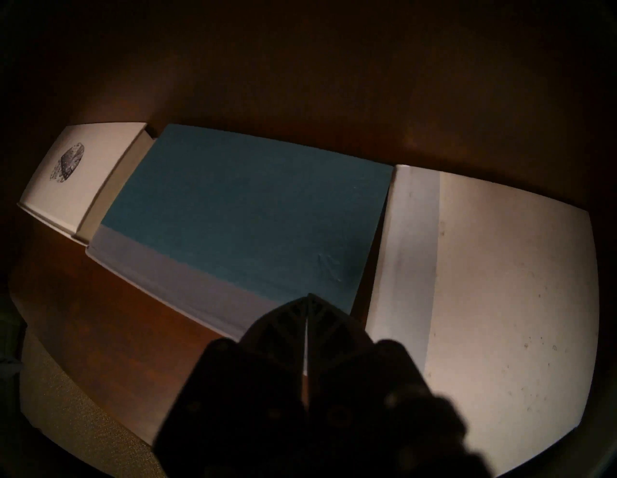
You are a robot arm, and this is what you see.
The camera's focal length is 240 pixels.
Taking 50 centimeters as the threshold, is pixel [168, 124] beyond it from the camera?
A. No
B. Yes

A.

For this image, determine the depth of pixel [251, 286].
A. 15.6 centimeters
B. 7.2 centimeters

A.

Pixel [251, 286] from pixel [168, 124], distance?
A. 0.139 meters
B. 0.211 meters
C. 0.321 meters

B.

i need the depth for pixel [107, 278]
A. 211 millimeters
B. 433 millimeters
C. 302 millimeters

A.

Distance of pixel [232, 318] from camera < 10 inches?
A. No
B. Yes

B.

